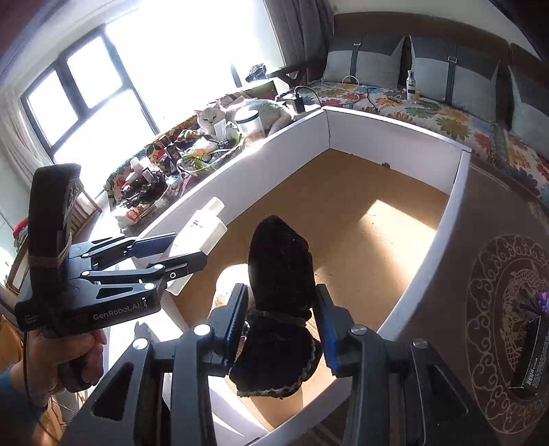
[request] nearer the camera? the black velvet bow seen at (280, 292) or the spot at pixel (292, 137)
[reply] the black velvet bow seen at (280, 292)
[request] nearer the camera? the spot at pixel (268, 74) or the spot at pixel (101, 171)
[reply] the spot at pixel (268, 74)
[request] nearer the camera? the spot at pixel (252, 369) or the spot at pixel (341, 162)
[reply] the spot at pixel (252, 369)
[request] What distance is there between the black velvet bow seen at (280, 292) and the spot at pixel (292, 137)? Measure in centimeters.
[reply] ~33.2 cm
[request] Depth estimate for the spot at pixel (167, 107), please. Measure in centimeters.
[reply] ~208.6 cm
